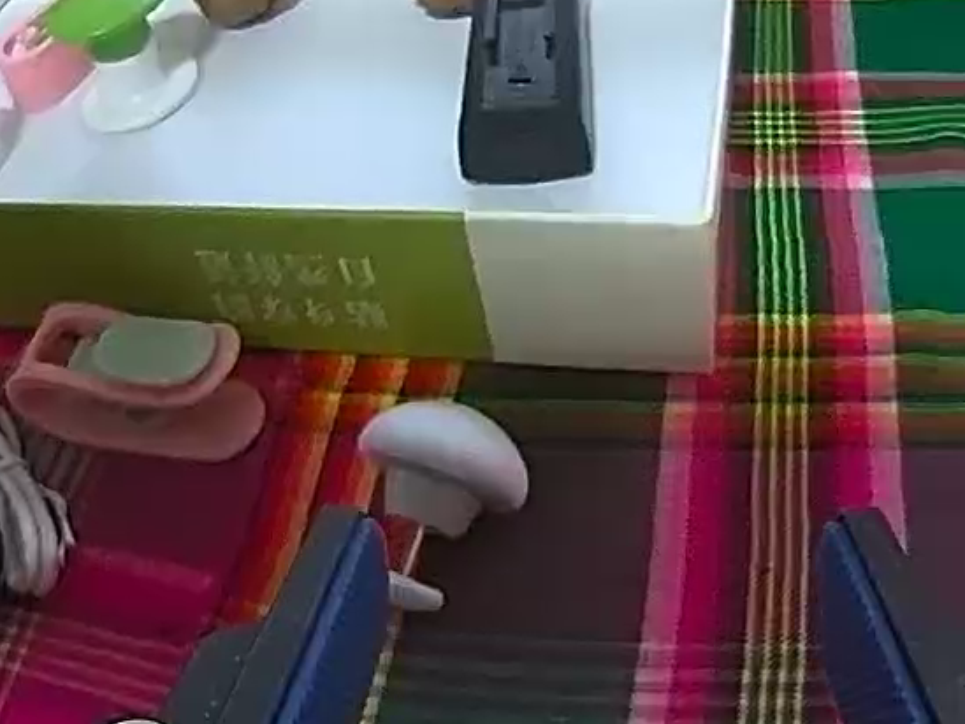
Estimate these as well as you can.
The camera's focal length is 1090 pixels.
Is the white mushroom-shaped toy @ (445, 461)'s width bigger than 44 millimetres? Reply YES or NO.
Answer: NO
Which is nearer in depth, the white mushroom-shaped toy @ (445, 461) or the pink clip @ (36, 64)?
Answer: The white mushroom-shaped toy.
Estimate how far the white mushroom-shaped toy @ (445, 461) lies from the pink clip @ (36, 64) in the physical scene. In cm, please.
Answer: Approximately 18.2 centimetres.
